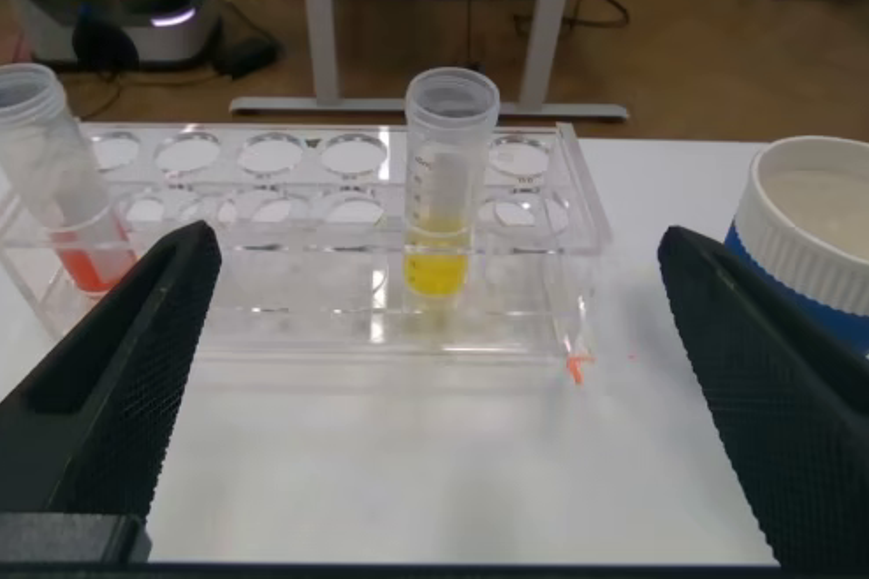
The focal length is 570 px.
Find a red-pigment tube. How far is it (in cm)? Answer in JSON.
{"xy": [51, 175], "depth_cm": 20.7}
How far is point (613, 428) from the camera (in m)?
0.242
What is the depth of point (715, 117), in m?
1.730
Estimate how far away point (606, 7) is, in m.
2.279
